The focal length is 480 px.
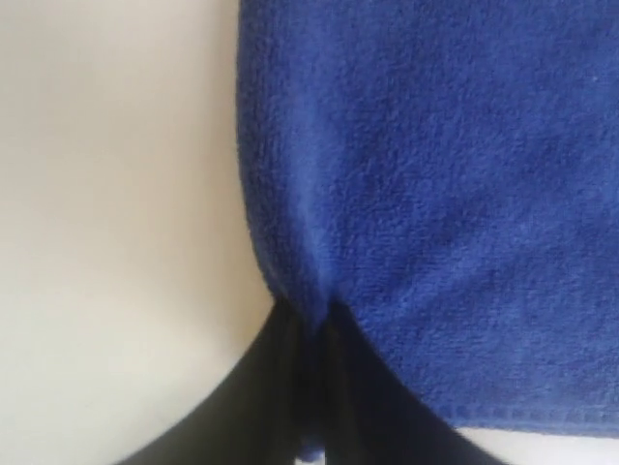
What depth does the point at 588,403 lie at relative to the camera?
12.1 centimetres

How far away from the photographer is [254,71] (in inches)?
4.31

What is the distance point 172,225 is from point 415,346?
0.217ft

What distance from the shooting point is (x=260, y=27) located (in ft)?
0.360

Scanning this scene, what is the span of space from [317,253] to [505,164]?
1.97 inches

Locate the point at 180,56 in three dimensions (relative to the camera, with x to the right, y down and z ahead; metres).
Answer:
(-0.031, -0.037, 0.116)

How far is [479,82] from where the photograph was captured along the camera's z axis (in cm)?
11.3

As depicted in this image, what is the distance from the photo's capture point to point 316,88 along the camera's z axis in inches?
4.34

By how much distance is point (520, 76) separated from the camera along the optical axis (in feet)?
0.373

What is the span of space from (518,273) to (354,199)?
0.146ft

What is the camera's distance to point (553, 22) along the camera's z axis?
4.47 inches

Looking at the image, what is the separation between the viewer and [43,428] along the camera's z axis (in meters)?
0.122

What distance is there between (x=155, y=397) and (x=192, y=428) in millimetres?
64

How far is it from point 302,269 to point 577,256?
0.068 metres

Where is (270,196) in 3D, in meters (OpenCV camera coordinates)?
(-0.009, -0.004, 0.109)

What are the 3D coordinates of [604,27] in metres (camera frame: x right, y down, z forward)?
(0.071, -0.044, 0.115)

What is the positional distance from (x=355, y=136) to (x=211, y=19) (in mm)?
45

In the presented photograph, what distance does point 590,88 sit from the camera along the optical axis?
0.377 feet
